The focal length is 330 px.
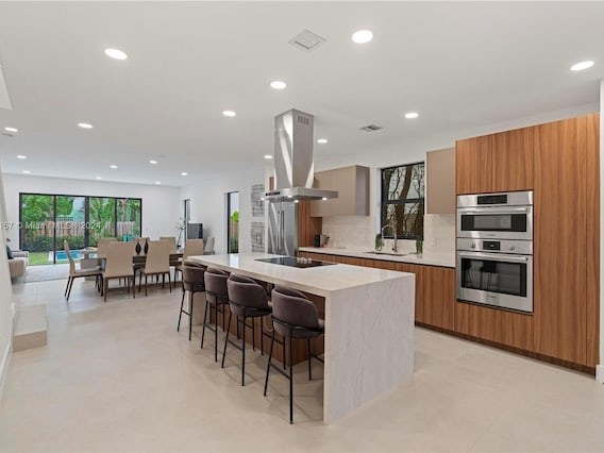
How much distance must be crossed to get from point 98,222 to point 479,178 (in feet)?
37.3

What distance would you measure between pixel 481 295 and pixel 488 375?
96 cm

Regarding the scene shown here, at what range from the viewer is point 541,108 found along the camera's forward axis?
3603 mm

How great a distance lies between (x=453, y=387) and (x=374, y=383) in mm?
704

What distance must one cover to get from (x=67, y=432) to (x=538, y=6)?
387cm

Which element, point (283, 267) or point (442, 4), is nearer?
point (442, 4)

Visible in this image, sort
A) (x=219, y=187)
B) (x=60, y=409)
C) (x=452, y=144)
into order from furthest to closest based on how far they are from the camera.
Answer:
(x=219, y=187) → (x=452, y=144) → (x=60, y=409)

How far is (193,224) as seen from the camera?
34.0 feet

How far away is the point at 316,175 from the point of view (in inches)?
241

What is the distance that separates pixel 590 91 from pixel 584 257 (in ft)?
5.18

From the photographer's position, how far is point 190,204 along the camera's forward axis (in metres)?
11.4

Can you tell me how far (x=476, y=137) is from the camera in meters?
3.66

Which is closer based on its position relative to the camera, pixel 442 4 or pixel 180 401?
pixel 442 4

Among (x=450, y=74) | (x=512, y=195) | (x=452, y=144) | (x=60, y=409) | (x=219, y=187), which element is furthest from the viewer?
(x=219, y=187)

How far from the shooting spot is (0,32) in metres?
2.29

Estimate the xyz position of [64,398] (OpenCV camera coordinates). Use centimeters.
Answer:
(-178, 129, 252)

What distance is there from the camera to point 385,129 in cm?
445

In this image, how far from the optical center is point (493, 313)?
3529mm

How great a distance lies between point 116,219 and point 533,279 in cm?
1180

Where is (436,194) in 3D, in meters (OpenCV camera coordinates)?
(1.78, -0.43, 4.37)

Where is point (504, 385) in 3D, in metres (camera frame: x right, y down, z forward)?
(1.69, 1.32, 2.75)

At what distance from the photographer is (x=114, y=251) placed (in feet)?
18.4

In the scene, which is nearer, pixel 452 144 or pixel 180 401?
pixel 180 401
